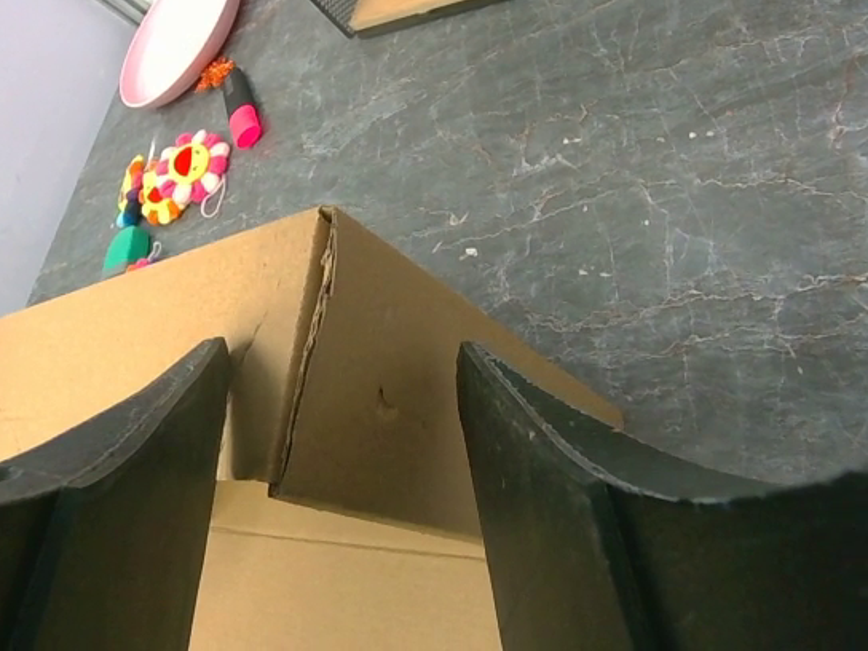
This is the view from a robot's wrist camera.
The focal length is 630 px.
[request] gap between jaw tips and the corrugated brown paper box located at (342, 332) (centimetres)?
[reply] 1.3
[request] How far is the highlighter located at (241, 112) from where the fingertips are (centimetres)?
[reply] 41.4
